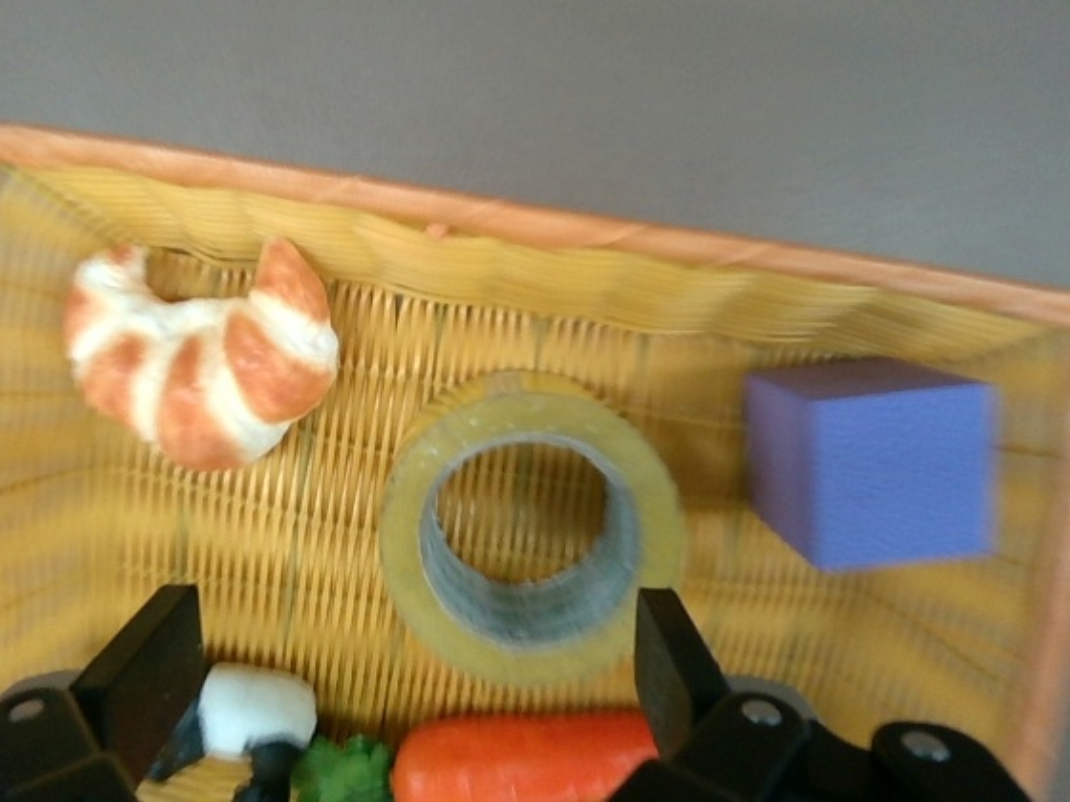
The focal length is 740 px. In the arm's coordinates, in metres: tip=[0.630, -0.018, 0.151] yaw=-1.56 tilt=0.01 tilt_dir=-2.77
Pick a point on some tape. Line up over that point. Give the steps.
Tape: pixel (558, 629)
Where the gripper would land: (434, 497)
Error right in the image ≈ 0.045 m
Error up in the image ≈ -0.055 m
Image right, in the arm's axes = (cos(yaw), sin(yaw)) = (cos(-1.56), sin(-1.56)) = (0.011, -1.000)
Image up, in the arm's axes = (-sin(yaw), cos(yaw)) = (1.000, 0.011)
Move = error right · image right + error up · image up = 0.045 · (0.011, -1.000) + (-0.055) · (1.000, 0.011) = (-0.055, -0.046) m
New position = tip + move = (0.630, -0.018) + (-0.055, -0.046) = (0.575, -0.064) m
Distance to move = √((-0.055)² + (-0.046)²) = 0.072 m
Lined up before the move (within 0.02 m)? 0.072 ≥ 0.02, so no
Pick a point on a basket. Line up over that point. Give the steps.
Basket: pixel (58, 520)
Where the gripper would land: (434, 497)
Error right in the image ≈ -0.153 m
Error up in the image ≈ -0.016 m
Image right, in the arm's axes = (cos(yaw), sin(yaw)) = (cos(-1.56), sin(-1.56)) = (0.011, -1.000)
Image up, in the arm's axes = (-sin(yaw), cos(yaw)) = (1.000, 0.011)
Move = error right · image right + error up · image up = -0.153 · (0.011, -1.000) + (-0.016) · (1.000, 0.011) = (-0.018, 0.153) m
New position = tip + move = (0.630, -0.018) + (-0.018, 0.153) = (0.612, 0.135) m
Distance to move = √((-0.018)² + 0.153²) = 0.154 m
Lined up before the move (within 0.02 m)? 0.154 ≥ 0.02, so no
